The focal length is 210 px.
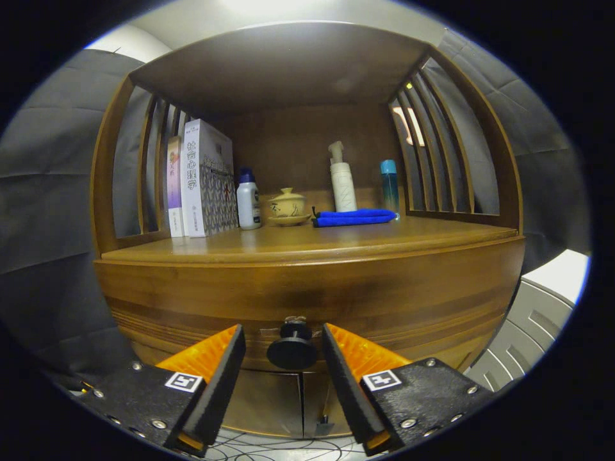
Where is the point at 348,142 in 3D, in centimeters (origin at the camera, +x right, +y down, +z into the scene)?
(11.1, -25.7, 48.7)

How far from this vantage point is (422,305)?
6.30 inches

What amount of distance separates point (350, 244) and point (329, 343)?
99mm

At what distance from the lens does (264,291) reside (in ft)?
0.53

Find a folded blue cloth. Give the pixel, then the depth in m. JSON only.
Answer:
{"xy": [355, 217], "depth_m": 0.345}

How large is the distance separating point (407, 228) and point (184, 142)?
393 mm

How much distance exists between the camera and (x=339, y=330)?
0.13 meters

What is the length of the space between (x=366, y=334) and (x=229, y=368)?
0.12 meters

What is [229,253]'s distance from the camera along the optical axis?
0.17m

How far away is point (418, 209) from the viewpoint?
45.1 cm

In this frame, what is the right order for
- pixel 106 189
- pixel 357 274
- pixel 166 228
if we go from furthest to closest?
pixel 166 228 > pixel 106 189 > pixel 357 274

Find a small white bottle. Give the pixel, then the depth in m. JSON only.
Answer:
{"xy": [248, 199], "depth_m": 0.381}

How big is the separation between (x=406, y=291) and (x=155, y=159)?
457 mm

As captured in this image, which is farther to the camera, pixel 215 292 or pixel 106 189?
pixel 106 189

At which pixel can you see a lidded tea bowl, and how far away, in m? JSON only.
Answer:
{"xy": [286, 206], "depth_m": 0.388}

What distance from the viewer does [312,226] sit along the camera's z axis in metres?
0.38

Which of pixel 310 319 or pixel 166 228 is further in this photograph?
pixel 166 228

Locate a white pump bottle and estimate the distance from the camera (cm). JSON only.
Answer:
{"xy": [342, 179], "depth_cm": 42.2}

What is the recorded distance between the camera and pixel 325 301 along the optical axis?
0.530 feet

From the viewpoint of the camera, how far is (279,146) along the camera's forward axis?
0.49 m

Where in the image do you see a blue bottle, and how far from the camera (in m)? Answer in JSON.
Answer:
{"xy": [389, 183], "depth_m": 0.411}

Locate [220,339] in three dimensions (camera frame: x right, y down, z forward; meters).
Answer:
(-0.056, 0.084, 0.113)

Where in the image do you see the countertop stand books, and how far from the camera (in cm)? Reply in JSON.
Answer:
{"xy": [201, 179], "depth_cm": 31.5}
